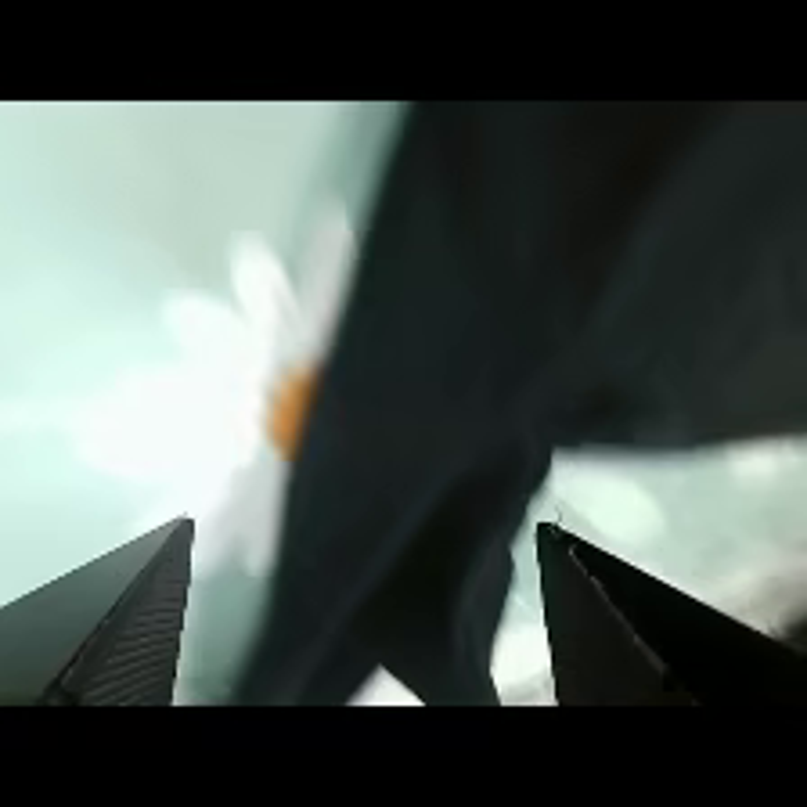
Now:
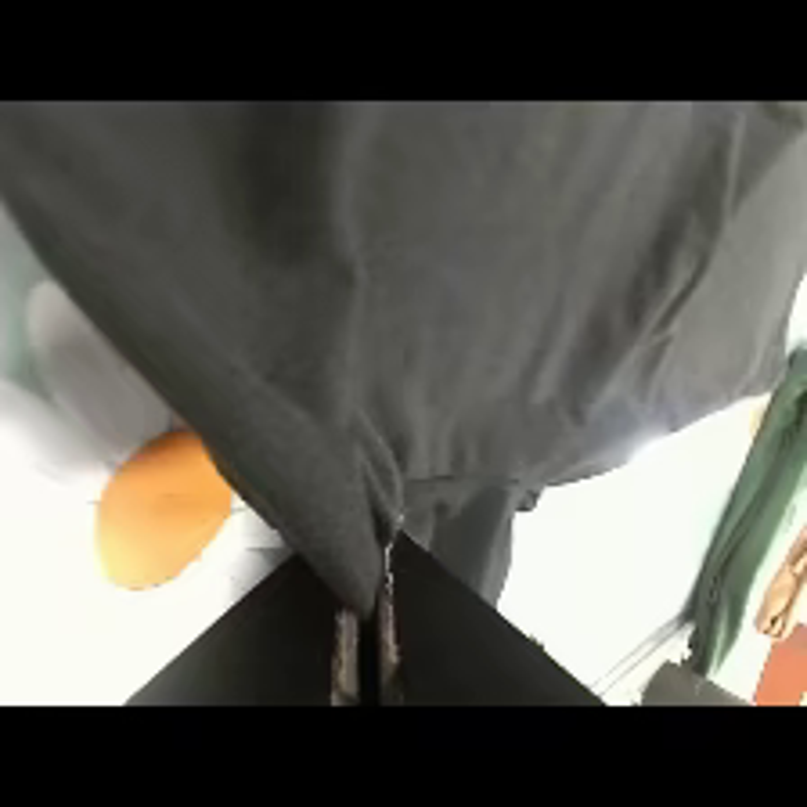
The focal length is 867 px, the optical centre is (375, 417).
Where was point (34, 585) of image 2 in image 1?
[208, 445]
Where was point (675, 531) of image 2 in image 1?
out of view
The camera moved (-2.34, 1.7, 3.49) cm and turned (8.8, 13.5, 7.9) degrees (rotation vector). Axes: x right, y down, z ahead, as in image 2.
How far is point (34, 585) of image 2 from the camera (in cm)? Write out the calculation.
Match in image 1: (208, 445)
Lens distortion: small
Corrected for the turn = (208, 445) rotated by (-8.8, -13.5, -7.9) degrees = (-8, 628)
Parallax in y = 628 - 585 = 43 px
Pixels from centre = 628 - 417 = 211 px
Depth = (focal length * move down - pixels from centre * move ahead) / parallax = (867 * 1.7 - 211 * 3.49) / 43 = (1473.9 - 736.39) / 43 = 737.51 / 43 = 17.2 cm
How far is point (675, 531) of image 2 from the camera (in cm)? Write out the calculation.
Match in image 1: out of view, so can't triangulate
Depth by eye: about 59.4 cm
